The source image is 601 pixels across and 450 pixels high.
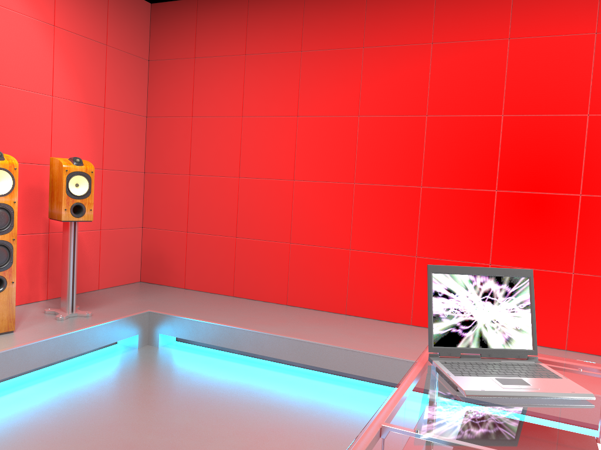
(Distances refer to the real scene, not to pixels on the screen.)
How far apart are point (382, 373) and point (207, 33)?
10.1 ft

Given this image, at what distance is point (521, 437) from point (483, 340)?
0.49 metres

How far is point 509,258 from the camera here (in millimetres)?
3460

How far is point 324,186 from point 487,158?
1.19 metres

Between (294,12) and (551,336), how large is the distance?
2983 millimetres

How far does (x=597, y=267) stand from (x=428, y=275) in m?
2.23

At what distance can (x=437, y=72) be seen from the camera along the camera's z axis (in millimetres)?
3611

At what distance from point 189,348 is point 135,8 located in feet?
9.51

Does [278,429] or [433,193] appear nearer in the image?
[278,429]

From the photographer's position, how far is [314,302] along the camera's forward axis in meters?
4.06

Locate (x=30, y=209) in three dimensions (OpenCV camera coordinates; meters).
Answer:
(-1.91, -0.11, 3.68)

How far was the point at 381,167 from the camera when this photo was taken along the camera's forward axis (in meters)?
3.80

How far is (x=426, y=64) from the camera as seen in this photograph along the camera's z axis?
3.64 meters

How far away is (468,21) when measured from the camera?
3.51 metres

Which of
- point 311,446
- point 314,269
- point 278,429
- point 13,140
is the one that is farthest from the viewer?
point 314,269

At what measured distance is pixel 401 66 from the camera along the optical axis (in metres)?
3.71

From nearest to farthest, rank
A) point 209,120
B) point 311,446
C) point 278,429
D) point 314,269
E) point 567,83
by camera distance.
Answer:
1. point 311,446
2. point 278,429
3. point 567,83
4. point 314,269
5. point 209,120

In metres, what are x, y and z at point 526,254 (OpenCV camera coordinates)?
(1.49, 0.19, 3.42)

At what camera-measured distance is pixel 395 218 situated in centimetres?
377

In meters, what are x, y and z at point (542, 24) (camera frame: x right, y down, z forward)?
(1.55, -1.29, 3.33)

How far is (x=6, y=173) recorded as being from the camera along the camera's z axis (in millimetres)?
2928

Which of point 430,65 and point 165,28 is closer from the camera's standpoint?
point 430,65

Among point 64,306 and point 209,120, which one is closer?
point 64,306
